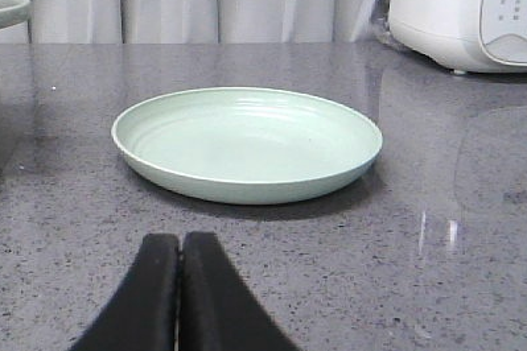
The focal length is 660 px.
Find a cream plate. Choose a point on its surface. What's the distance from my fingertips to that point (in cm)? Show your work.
Where the fingertips would meet: at (182, 283), depth ~ 12.0 cm
Cream plate: at (239, 145), depth ~ 51.5 cm
Forward = object depth - fingertip depth = 51.5 - 12.0 = 39.5 cm
Right of the fingertips ~ 4.5 cm
Down from the fingertips ~ -1.0 cm
Total distance = sqrt(forward**2 + right**2 + down**2) = sqrt(39.5**2 + 4.5**2 + (-1.0)**2) = 39.8 cm
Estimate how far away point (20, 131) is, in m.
0.567
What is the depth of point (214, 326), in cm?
8.5
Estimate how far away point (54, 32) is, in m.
0.885
